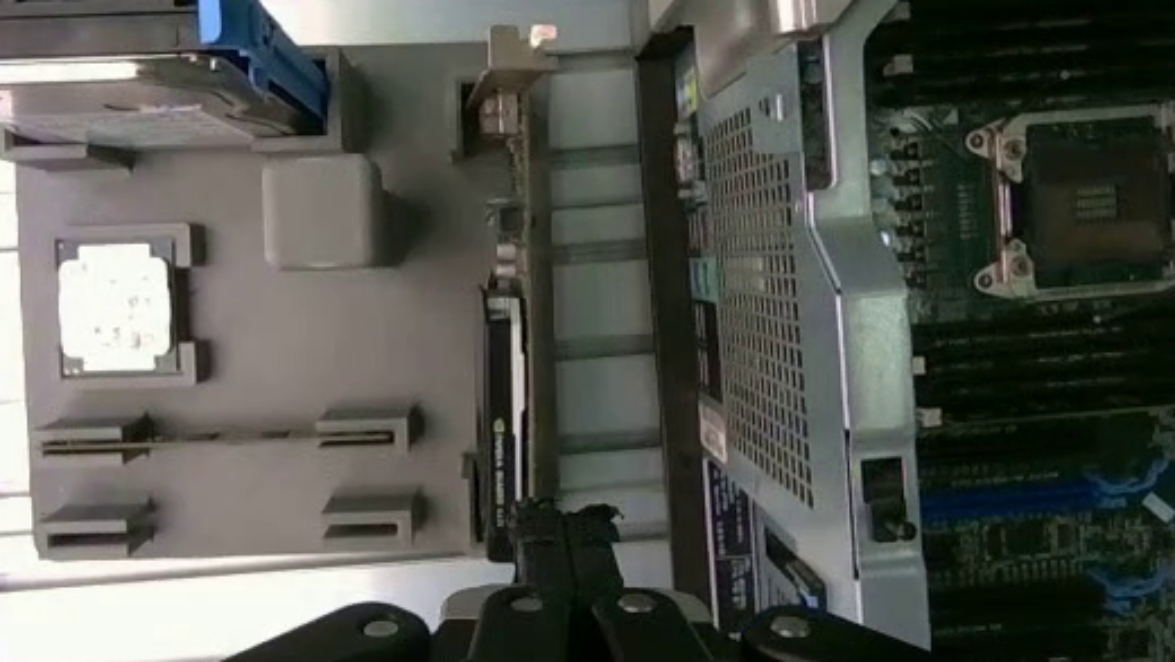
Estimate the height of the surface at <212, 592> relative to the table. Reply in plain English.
It's 0.0 cm up.
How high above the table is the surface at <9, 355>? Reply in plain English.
Its height is 0.0 cm.
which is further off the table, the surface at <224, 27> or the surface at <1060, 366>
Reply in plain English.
It's the surface at <224, 27>.
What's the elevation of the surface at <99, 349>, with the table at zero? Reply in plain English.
It's 2.3 cm up.
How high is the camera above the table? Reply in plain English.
It's 37.2 cm up.
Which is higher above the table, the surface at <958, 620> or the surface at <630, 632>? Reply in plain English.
The surface at <630, 632> is higher.
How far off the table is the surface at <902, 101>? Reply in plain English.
Its height is 2.1 cm.
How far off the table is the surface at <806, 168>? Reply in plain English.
It's 15.2 cm up.
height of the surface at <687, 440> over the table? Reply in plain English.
It's 1.7 cm up.
